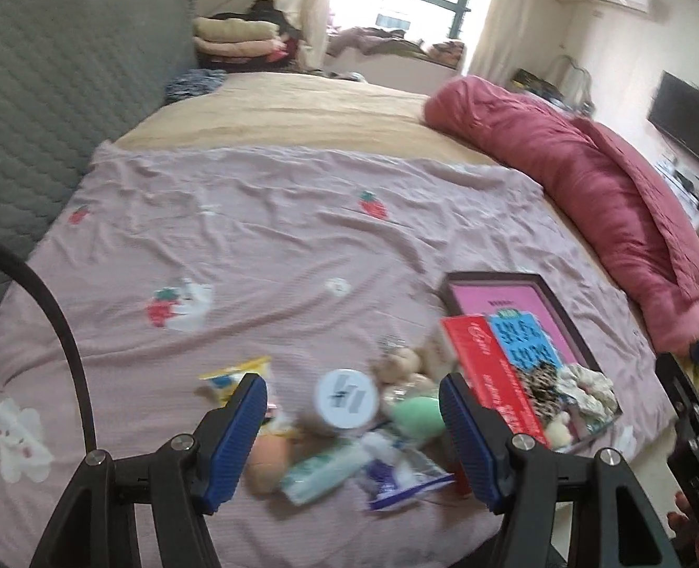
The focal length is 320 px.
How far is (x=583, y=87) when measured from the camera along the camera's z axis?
2.10m

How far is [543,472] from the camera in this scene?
0.06 metres

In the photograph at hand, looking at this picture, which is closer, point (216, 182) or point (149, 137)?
point (216, 182)

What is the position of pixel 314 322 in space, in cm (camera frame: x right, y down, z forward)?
(-4.4, 4.8, 39.9)

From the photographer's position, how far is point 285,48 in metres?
1.53

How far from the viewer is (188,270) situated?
0.41 m

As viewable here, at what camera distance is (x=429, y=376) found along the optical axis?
32.7cm

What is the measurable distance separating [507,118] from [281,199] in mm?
938

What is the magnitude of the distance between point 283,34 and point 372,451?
2.61m

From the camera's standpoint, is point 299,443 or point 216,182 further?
point 216,182

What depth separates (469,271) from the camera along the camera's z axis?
47.8 cm

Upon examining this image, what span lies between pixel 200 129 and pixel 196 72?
759 mm

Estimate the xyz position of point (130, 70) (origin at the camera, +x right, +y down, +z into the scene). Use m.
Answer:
(-0.719, -0.704, 0.691)

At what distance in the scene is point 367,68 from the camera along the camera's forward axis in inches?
96.91

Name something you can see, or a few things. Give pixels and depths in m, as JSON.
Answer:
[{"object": "peach sponge", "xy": [268, 455], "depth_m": 0.245}, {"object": "small teddy bear", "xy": [404, 361], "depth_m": 0.329}, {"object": "mint tube", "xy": [328, 468], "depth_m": 0.228}, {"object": "plastic wrapper", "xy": [401, 476], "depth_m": 0.258}, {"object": "green sponge", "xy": [417, 411], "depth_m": 0.270}, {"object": "white-lidded jar", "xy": [346, 400], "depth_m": 0.238}]

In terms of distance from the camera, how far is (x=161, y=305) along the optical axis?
1.188 feet

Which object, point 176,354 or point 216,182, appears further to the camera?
point 216,182

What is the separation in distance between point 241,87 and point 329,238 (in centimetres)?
115.6
